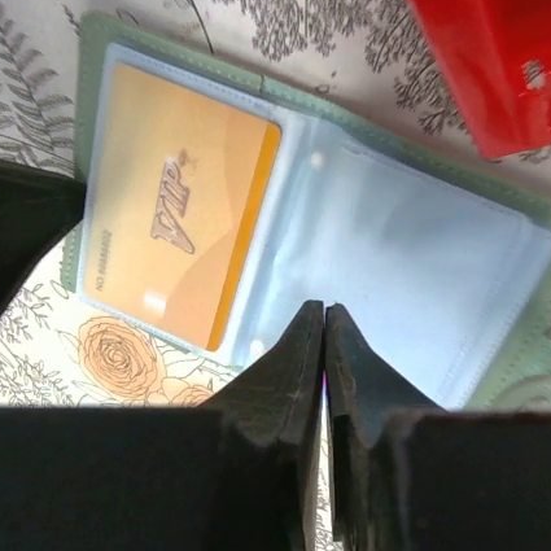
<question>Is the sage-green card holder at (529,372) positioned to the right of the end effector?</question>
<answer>Yes</answer>
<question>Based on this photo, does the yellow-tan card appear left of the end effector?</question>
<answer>Yes</answer>
